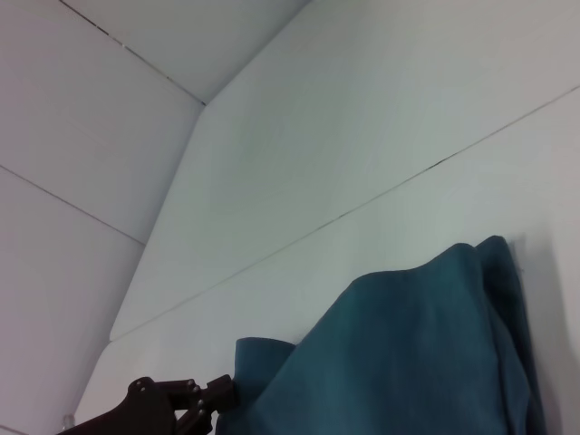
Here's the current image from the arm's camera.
**Question:** Checking: how far is pixel (191, 97) from my camera right now in centimetres? Digits only.
**Answer:** 124.1

**Question:** Checking: how far is the shirt at pixel (408, 363) from my camera right now in centimetres? Digits only.
**Answer:** 30.0

**Question:** Checking: how far is pixel (430, 413) from my camera right now in centimetres? Digits only.
**Answer:** 27.9

**Question:** Checking: how far is pixel (246, 14) from my camera right now in centimetres? Digits only.
**Answer:** 104.6

